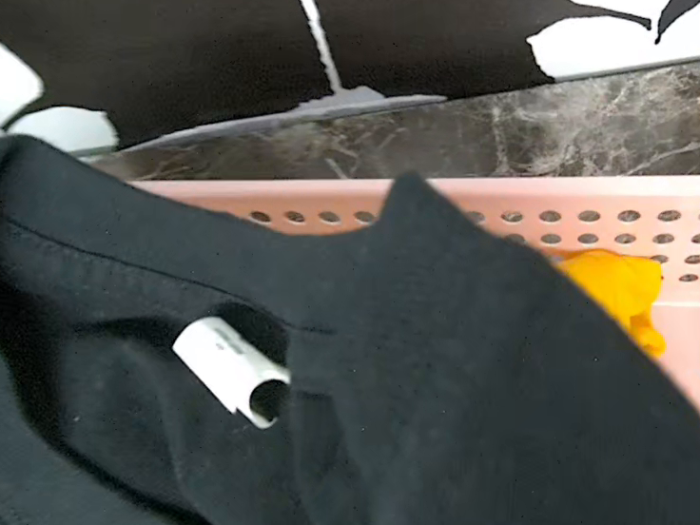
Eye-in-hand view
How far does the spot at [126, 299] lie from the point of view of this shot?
About 15.3 cm.
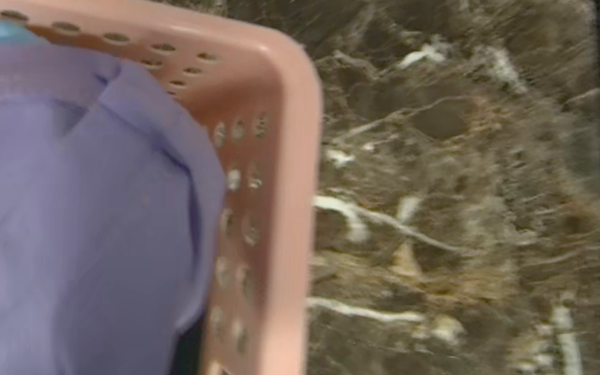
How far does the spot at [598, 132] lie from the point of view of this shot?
About 32.9 cm.
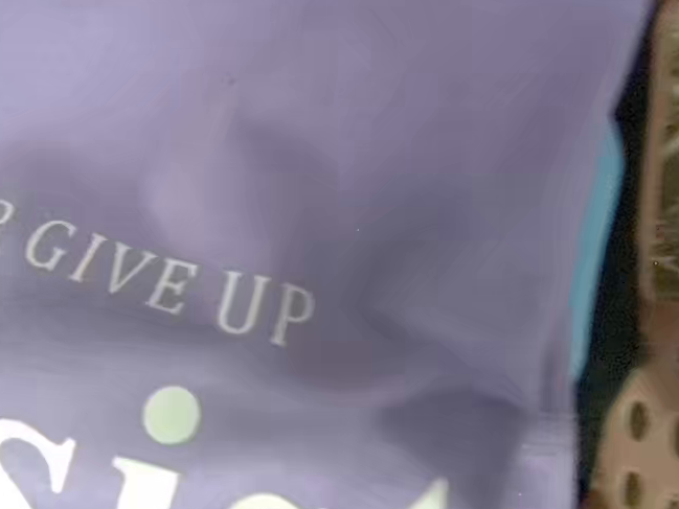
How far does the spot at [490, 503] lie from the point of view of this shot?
About 14.5 cm.
